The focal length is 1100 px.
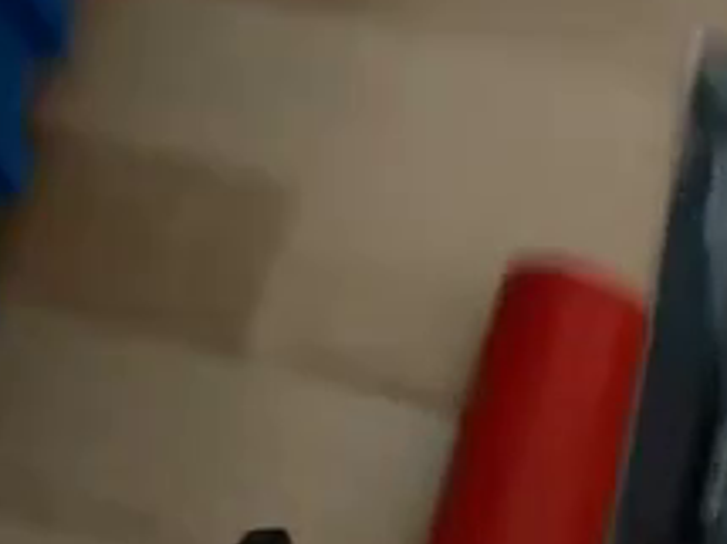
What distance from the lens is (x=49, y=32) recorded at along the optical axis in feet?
0.699

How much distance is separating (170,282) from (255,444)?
0.040 m

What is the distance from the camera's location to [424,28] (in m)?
0.256

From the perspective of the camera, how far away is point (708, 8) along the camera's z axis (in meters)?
0.257

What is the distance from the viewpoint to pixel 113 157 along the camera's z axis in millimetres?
244

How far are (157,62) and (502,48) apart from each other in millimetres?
78

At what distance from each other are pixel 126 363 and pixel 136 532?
0.116 ft

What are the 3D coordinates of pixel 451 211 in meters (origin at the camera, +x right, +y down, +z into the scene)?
(0.019, -0.012, 0.237)

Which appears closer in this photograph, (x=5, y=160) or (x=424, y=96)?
(x=5, y=160)

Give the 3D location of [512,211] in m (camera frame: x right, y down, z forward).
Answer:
(0.031, -0.012, 0.237)

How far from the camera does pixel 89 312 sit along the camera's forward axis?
229 millimetres

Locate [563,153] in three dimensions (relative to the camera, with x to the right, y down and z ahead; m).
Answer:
(0.043, -0.025, 0.242)

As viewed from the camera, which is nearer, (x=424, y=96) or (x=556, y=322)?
(x=556, y=322)

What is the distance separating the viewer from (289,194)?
0.240 m

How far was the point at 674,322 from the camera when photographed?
0.225 metres

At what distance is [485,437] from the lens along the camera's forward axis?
0.665 feet

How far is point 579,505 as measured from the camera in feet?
0.645

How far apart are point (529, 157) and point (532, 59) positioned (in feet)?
0.081

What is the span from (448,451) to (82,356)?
0.253 feet

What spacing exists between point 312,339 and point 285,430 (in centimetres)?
2.0
